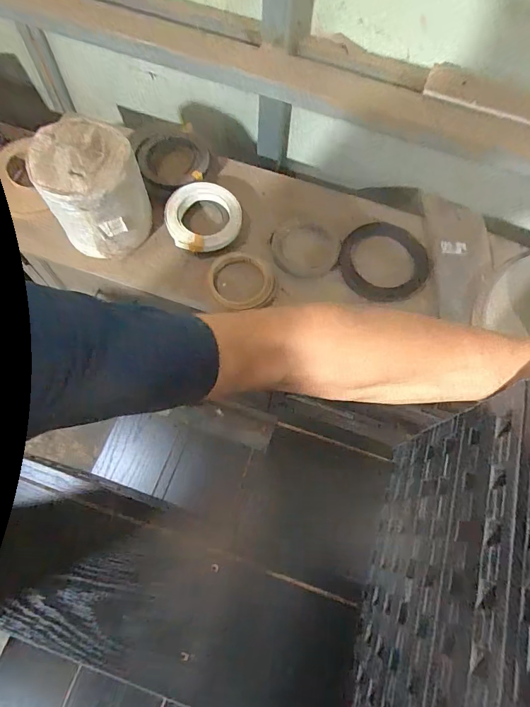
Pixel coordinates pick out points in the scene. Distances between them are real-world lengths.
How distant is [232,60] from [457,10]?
436mm

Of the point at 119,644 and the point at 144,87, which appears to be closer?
the point at 119,644

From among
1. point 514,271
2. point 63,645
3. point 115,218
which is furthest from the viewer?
point 514,271

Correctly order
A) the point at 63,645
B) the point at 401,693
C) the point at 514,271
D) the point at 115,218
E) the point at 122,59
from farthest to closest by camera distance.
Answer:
1. the point at 122,59
2. the point at 514,271
3. the point at 115,218
4. the point at 63,645
5. the point at 401,693

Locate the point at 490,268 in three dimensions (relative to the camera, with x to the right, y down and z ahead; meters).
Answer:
(0.484, -0.183, 0.892)

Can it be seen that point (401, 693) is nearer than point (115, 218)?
Yes

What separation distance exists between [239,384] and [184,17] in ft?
2.793

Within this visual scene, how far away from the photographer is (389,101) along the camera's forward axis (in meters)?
0.798

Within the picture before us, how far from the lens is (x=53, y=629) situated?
18.45 inches

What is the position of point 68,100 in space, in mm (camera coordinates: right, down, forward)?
(-566, -730, 1198)

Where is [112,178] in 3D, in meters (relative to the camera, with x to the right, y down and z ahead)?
(-0.263, -0.301, 0.713)

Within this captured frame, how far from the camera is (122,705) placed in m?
0.799

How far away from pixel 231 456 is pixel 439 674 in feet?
2.464

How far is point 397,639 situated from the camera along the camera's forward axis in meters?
0.355

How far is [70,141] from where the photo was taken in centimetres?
71.2

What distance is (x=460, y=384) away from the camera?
33.5 centimetres

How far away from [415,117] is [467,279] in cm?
34.0

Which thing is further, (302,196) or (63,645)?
(302,196)

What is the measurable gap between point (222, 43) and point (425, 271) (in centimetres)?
61.8

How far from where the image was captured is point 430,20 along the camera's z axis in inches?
31.71

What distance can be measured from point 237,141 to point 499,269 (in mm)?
706

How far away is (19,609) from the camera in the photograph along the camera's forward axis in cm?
47.3

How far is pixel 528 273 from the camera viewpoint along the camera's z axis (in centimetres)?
85.3
